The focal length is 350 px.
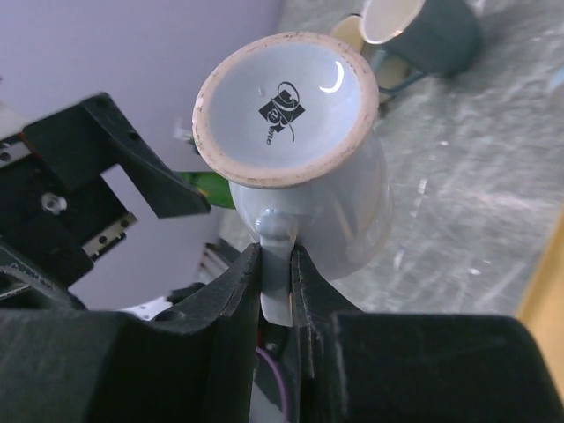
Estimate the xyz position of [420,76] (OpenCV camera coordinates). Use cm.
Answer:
(14.8, -15.0, 38.5)

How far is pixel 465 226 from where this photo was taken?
0.341 meters

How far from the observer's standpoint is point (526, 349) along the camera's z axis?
0.032 metres

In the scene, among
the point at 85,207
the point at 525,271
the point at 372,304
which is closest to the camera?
the point at 85,207

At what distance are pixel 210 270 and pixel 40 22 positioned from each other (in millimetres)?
571

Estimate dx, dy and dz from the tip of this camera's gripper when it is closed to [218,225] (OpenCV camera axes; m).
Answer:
(-0.169, 0.019, 0.704)

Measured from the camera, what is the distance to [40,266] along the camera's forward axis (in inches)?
8.61

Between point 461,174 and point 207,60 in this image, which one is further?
point 207,60

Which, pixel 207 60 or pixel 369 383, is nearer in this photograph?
pixel 369 383

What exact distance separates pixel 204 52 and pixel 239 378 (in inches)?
31.17

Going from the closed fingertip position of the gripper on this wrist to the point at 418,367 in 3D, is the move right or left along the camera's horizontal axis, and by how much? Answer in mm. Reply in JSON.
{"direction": "right", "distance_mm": 17}

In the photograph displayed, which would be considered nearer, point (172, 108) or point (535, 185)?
point (535, 185)

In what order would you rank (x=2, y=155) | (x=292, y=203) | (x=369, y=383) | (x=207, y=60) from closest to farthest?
(x=369, y=383), (x=292, y=203), (x=2, y=155), (x=207, y=60)

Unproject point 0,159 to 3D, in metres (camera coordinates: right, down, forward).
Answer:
(-0.179, -0.031, 0.213)

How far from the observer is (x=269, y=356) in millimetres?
531

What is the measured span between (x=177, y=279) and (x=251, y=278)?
78.6 cm

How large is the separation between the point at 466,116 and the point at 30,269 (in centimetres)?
39.3

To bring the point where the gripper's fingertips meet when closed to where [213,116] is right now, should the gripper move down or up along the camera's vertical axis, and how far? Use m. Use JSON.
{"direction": "up", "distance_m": 0.050}

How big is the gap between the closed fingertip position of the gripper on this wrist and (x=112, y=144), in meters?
0.167

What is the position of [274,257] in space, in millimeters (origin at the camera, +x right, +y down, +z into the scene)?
(-5, 18, 133)

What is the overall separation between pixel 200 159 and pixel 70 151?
56.5 cm

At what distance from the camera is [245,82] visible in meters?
0.124

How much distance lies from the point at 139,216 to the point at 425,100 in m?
0.613

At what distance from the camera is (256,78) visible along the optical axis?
12.4cm

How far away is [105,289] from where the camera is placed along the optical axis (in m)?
0.748

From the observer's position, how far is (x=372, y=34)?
0.348 meters

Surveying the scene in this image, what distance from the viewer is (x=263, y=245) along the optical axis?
133 millimetres
